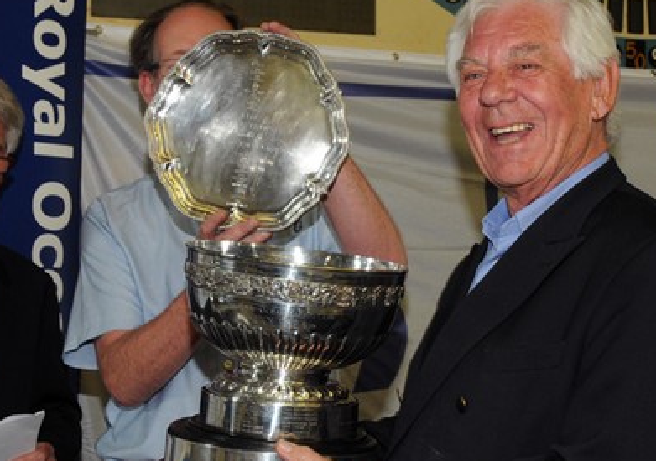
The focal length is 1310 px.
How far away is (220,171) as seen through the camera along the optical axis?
6.91 ft

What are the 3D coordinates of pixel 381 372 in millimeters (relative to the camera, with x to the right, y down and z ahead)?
(134, 355, 3275)

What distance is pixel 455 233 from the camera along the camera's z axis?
3.60 meters

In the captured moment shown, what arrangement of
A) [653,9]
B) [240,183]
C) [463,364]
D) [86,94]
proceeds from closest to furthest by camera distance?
[463,364] < [240,183] < [86,94] < [653,9]

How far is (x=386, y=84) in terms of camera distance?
139 inches

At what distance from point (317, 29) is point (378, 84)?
357 millimetres

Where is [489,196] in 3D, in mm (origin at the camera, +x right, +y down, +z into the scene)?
(445, -93, 3645)

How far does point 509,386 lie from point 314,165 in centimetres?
70

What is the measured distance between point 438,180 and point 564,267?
2.00 metres

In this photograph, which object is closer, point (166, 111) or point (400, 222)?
point (166, 111)

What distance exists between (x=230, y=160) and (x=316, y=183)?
14 centimetres

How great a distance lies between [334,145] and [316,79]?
113 mm

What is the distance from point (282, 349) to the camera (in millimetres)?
1707

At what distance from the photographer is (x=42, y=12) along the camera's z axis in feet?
9.30

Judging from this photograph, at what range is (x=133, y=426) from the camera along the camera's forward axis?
2272 millimetres

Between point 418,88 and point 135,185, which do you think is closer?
point 135,185

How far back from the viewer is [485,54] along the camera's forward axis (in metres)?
1.75

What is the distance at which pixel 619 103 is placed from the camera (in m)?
3.72

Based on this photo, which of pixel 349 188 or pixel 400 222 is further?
pixel 400 222

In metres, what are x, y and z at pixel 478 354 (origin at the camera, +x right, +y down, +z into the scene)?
(0.18, 0.15, 1.59)

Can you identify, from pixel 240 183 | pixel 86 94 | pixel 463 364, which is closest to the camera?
pixel 463 364

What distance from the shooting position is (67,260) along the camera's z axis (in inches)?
112

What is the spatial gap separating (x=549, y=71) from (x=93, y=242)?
37.4 inches
